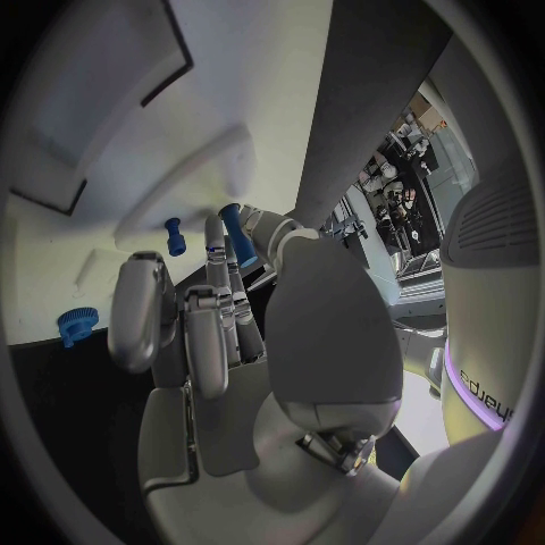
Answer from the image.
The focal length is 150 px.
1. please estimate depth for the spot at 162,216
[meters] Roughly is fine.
0.09 m
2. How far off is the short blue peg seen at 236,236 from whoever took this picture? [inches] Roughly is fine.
4 in
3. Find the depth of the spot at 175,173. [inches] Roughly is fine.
3 in
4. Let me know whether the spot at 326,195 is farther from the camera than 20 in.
no
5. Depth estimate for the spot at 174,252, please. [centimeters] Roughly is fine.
9 cm
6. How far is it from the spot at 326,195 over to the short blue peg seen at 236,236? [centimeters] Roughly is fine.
23 cm
